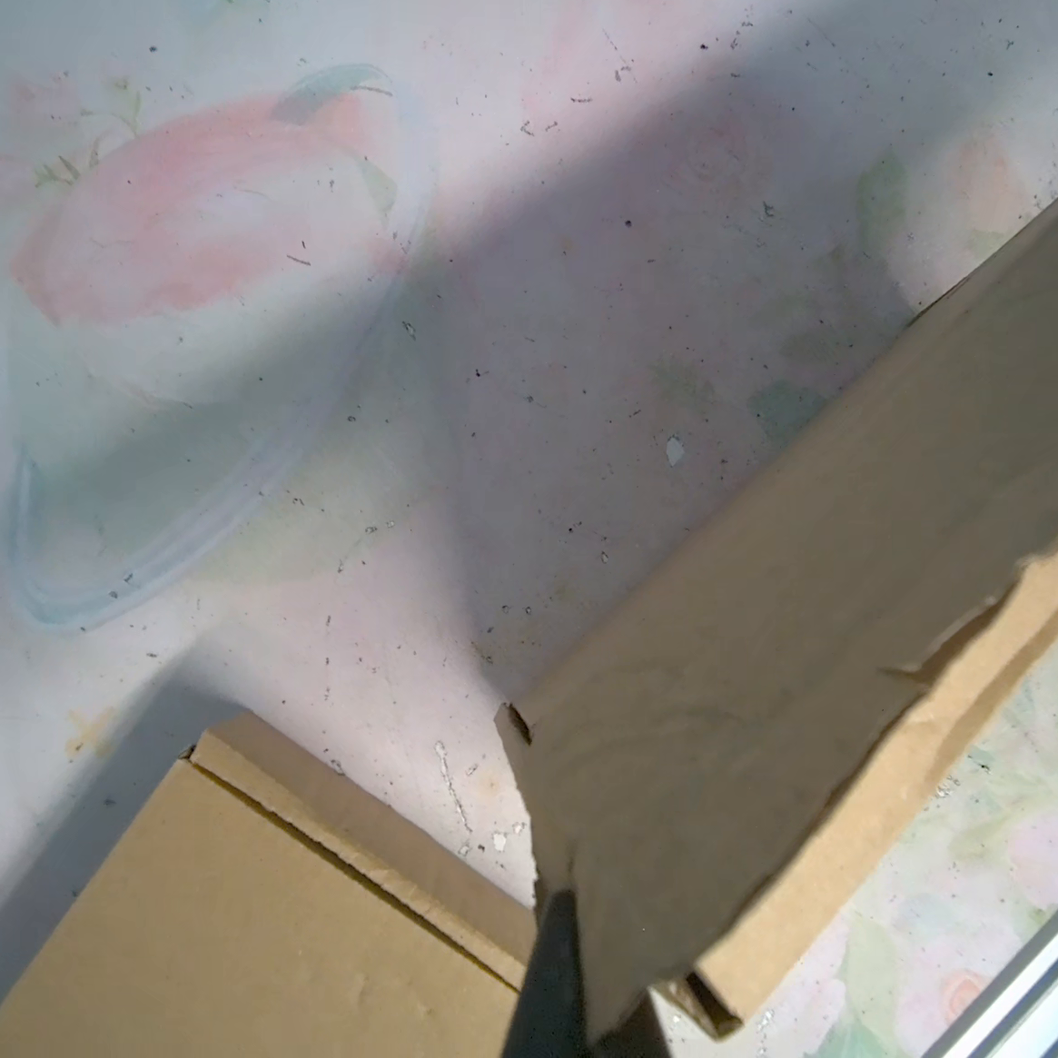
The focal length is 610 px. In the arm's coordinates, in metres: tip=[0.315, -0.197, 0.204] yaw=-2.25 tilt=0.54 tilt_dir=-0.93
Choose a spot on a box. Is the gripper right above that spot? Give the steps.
Box: pixel (277, 924)
Where the gripper would land: (509, 702)
Offset right in the image ≈ -0.086 m
Offset up in the image ≈ -0.064 m
Image right, in the arm's axes = (cos(yaw), sin(yaw)) = (cos(-2.25), sin(-2.25)) = (-0.628, -0.778)
Image up, in the arm's axes = (-sin(yaw), cos(yaw)) = (0.778, -0.628)
Move = offset right × image right + offset up × image up = -0.086 × (-0.628, -0.778) + (-0.064) × (0.778, -0.628) = (0.004, 0.107) m
New position = tip + move = (0.315, -0.197) + (0.004, 0.107) = (0.319, -0.090) m
Length of the move = √(0.004² + 0.107²) = 0.107 m
Lined up (within 0.02 m)? 0.107 ≥ 0.02, so no
